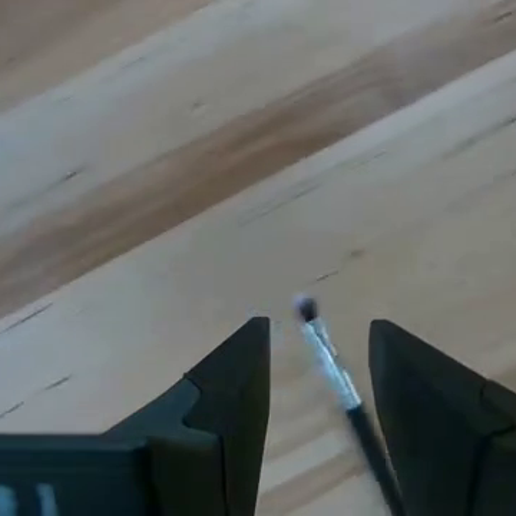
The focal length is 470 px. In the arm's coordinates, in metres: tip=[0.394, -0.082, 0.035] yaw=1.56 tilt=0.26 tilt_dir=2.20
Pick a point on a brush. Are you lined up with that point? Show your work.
Brush: pixel (316, 334)
Spot straight below the gripper: (302, 311)
Offset right in the image ≈ 0.004 m
Offset up in the image ≈ -0.008 m
Image right, in the arm's axes = (cos(yaw), sin(yaw)) = (cos(1.56), sin(1.56)) = (0.011, 1.000)
Image up, in the arm's axes = (-sin(yaw), cos(yaw)) = (-1.000, 0.011)
Move = offset right × image right + offset up × image up = 0.004 × (0.011, 1.000) + (-0.008) × (-1.000, 0.011) = (0.008, 0.004) m
New position = tip + move = (0.394, -0.082) + (0.008, 0.004) = (0.402, -0.078) m
Distance to move = √(0.008² + 0.004²) = 0.009 m
Lined up (within 0.02 m)? 0.009 < 0.02, so yes
